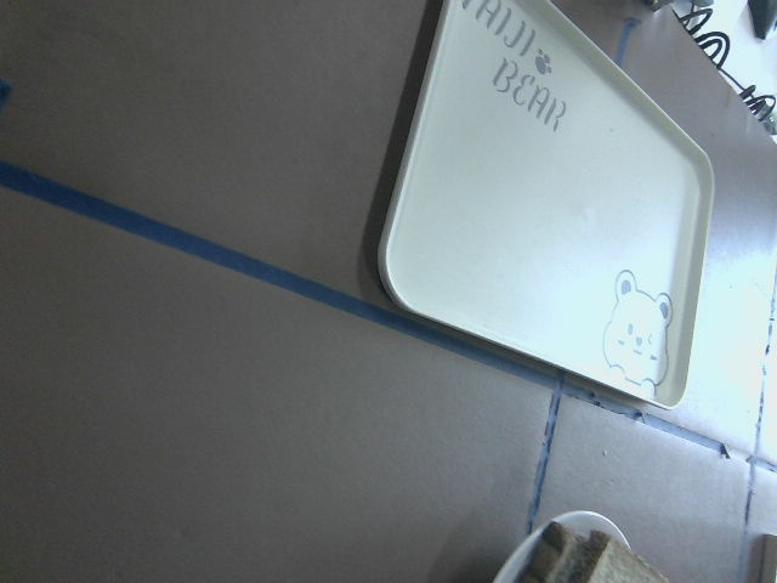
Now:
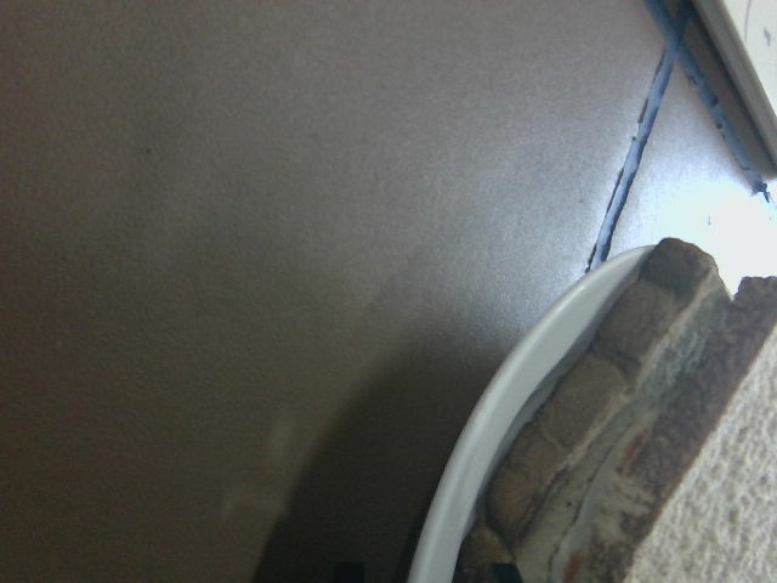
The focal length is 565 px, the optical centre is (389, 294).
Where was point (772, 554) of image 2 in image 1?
out of view
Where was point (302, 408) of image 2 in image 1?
out of view
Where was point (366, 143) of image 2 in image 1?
[364, 480]
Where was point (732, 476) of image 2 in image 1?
out of view
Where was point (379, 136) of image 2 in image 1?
[370, 474]
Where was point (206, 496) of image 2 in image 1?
out of view
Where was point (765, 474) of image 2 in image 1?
out of view
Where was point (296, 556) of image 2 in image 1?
out of view
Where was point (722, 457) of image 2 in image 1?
out of view
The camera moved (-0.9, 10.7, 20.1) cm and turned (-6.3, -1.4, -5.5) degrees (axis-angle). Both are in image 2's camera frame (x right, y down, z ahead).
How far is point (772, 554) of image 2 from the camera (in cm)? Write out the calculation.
Same point in image 1: out of view, so can't triangulate
Depth by eye ≈ 18.1 cm
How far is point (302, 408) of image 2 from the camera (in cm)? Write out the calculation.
Same point in image 1: out of view, so can't triangulate
Depth by eye ≈ 13.9 cm
